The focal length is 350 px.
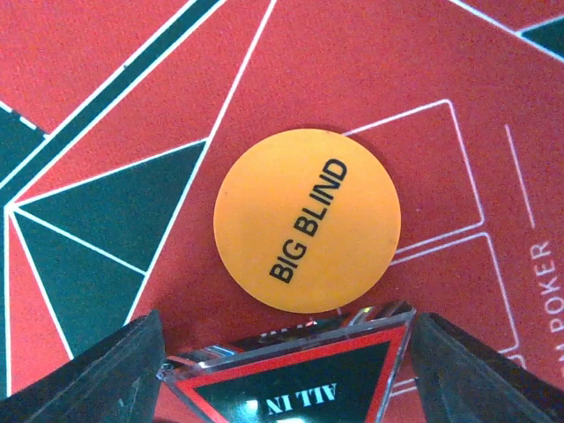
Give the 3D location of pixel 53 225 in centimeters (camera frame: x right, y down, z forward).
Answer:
(-6.2, 0.3, 9.4)

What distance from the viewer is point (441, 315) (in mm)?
96

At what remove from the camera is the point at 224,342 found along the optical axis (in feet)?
0.318

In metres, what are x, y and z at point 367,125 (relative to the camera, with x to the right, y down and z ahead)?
(0.023, -0.023, 0.091)

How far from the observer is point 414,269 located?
94 mm

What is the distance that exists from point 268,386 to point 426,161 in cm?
7.1

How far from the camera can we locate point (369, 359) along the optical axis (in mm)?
84

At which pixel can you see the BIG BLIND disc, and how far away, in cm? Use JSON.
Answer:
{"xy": [307, 218], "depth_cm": 9.0}

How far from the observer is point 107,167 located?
0.092 meters

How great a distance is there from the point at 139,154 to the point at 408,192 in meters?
0.073

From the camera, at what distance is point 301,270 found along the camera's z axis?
0.298 feet

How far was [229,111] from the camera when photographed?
0.297 feet

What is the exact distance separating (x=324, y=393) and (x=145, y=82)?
0.301 ft

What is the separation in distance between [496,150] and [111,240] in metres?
0.107

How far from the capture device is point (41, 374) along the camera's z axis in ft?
0.323
